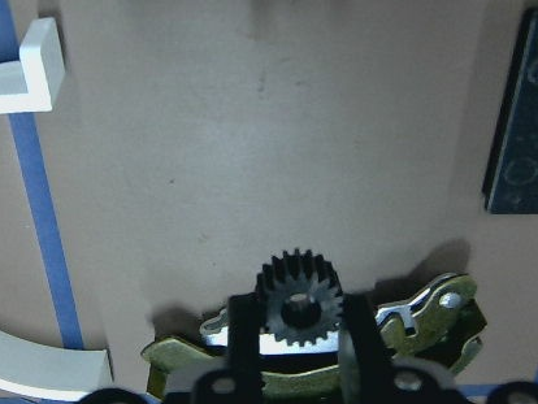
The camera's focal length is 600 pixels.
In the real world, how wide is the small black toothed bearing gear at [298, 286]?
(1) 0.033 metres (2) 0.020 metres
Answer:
2
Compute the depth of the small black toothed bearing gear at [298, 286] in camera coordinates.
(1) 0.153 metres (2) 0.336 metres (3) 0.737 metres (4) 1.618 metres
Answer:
1
